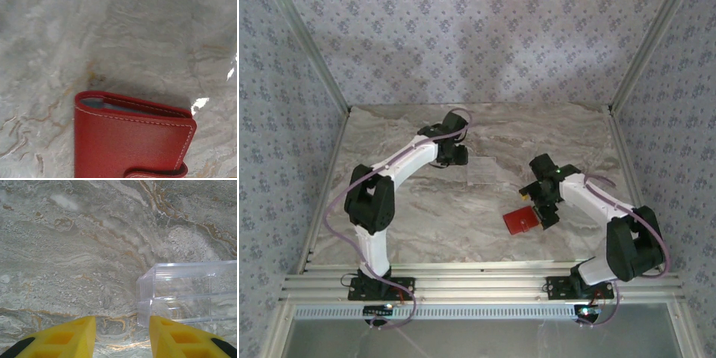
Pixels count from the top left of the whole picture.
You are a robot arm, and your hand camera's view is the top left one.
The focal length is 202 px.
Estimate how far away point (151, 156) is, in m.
0.130
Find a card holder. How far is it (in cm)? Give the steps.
Location: (133, 159)
Endpoints: (74, 149), (183, 159)
Span in pixels = √((183 - 74)² + (159 - 149)²) = 109 px
Physical span ≈ 7.3 cm
Depth = focal length · physical span / span in pixels = 202 · 7.3 / 109 = 13.5 cm
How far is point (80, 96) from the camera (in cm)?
12.1
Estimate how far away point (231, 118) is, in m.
0.128
